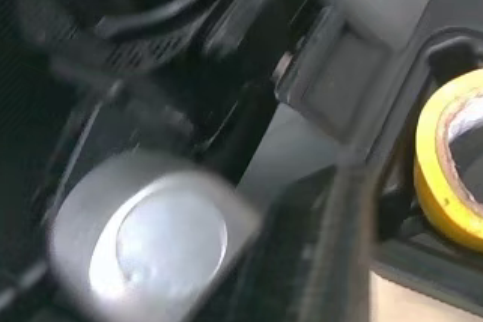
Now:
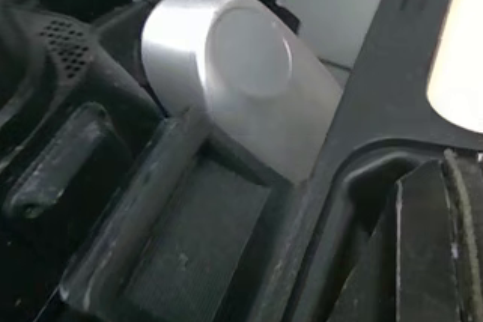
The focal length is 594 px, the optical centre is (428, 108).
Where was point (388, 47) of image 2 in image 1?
out of view
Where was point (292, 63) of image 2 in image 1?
out of view
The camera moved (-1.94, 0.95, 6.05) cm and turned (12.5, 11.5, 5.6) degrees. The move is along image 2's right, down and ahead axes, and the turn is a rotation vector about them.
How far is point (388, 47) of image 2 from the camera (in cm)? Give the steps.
Same point in image 1: out of view, so can't triangulate
Estimated depth: about 12.6 cm
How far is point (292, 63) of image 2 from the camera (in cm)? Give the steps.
Same point in image 1: out of view, so can't triangulate
Estimated depth: about 36.1 cm
